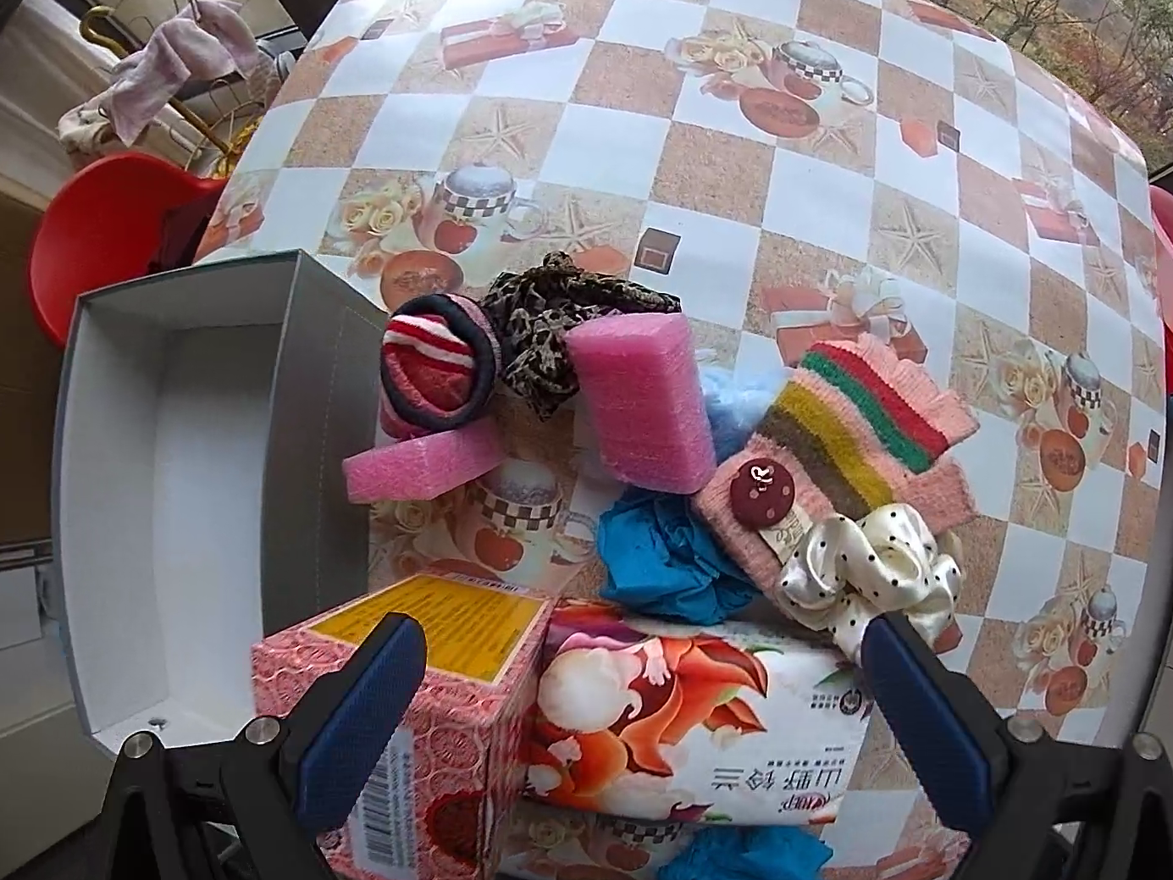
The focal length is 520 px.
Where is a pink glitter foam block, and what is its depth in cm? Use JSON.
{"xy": [634, 363], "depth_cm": 18.3}
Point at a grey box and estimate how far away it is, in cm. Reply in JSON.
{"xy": [215, 398], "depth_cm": 25.3}
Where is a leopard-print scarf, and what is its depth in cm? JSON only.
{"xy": [568, 290], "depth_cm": 23.3}
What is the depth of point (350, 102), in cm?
25.7
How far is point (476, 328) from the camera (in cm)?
21.3
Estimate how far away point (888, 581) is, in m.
0.176
